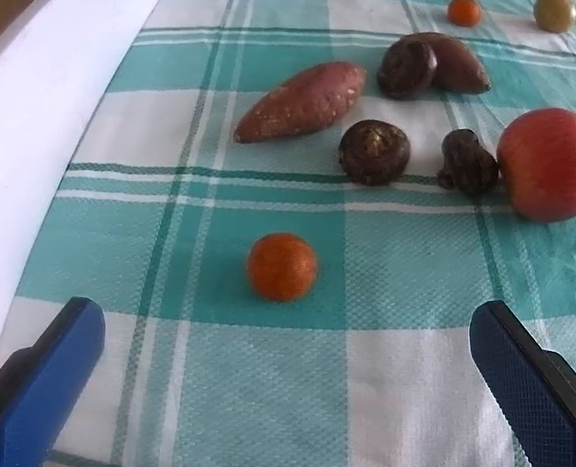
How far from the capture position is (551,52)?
36.2cm

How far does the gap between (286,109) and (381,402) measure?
6.81 inches

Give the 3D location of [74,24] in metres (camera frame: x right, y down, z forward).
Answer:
(-0.143, -0.135, 0.246)

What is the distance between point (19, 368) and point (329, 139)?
240 millimetres

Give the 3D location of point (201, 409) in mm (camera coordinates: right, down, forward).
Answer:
(-38, 80, 186)

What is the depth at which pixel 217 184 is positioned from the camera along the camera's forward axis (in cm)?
26.1

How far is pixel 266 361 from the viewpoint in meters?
0.200

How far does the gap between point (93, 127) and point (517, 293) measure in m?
0.294

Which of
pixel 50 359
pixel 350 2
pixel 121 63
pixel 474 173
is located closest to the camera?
pixel 50 359

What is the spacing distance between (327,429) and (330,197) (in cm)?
13.0

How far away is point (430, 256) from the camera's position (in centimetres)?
22.9

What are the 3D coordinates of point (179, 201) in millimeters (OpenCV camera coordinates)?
(-63, -18, 252)

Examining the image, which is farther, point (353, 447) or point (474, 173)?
point (474, 173)

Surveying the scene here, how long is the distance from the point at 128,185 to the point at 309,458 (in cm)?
18.6

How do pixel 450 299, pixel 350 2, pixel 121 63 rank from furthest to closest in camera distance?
pixel 350 2, pixel 121 63, pixel 450 299

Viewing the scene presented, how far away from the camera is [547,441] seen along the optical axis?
70 millimetres

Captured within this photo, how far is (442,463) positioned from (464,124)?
0.225m

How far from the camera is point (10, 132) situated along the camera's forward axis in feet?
0.646

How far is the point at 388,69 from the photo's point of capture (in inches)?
11.75

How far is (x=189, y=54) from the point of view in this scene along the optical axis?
343 mm

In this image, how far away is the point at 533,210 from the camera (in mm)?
222

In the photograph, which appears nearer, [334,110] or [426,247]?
[426,247]

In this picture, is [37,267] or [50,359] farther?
[37,267]
